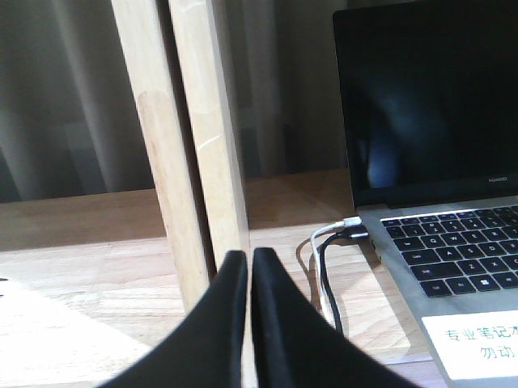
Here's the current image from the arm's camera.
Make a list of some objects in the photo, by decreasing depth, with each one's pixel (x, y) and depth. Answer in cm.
1. dark gray curtain: [70, 126]; 61.2 cm
2. silver laptop: [429, 89]; 42.4 cm
3. white cable: [350, 221]; 40.3 cm
4. black cable: [352, 233]; 38.8 cm
5. wooden post: [159, 104]; 19.9 cm
6. wooden post: [200, 30]; 19.0 cm

